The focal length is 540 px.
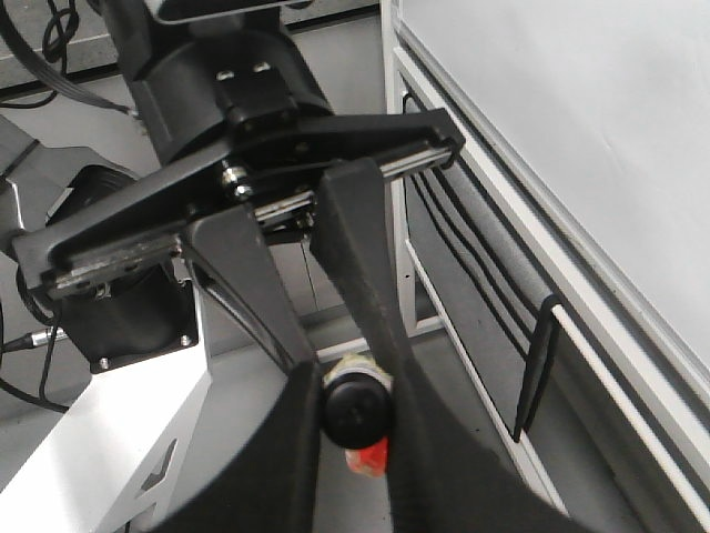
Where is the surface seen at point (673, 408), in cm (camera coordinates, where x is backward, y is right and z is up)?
(-36.4, 20.9, -10.2)

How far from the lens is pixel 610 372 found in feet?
1.450

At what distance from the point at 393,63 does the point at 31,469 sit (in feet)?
2.147

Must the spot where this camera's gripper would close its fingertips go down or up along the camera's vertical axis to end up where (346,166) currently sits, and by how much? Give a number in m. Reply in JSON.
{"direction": "up", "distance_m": 0.061}

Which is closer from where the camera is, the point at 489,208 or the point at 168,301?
the point at 168,301

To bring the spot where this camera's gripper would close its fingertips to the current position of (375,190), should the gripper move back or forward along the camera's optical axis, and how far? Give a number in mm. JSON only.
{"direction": "forward", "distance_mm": 64}

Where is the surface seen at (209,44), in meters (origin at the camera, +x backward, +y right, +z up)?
(-0.182, -0.050, 0.070)

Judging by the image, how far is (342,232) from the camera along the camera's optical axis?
174 millimetres

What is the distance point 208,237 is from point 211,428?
1189mm

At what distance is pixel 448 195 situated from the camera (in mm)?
687

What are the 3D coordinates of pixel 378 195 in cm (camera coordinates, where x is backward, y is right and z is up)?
(-18.1, 0.6, 2.0)

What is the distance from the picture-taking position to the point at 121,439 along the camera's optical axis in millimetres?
452

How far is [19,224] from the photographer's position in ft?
1.120

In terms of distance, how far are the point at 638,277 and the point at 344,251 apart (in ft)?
0.880

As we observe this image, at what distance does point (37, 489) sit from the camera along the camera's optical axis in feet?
1.433

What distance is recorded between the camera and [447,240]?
0.725m

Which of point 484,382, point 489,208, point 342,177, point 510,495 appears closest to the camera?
point 510,495

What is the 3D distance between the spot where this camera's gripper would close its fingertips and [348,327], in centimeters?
123.5

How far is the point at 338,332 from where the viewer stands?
1334mm

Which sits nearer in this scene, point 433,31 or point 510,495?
point 510,495

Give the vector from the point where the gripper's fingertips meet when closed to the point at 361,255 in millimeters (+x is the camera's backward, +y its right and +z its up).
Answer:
(-55, 0, 32)

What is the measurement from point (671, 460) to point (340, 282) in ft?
1.083

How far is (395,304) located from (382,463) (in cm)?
6.6

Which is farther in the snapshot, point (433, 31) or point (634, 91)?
point (433, 31)

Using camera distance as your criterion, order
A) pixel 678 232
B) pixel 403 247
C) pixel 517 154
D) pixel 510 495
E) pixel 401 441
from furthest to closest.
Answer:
pixel 403 247 > pixel 517 154 > pixel 678 232 > pixel 401 441 > pixel 510 495

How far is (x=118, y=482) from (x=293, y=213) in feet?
1.183

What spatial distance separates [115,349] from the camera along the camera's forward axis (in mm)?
456
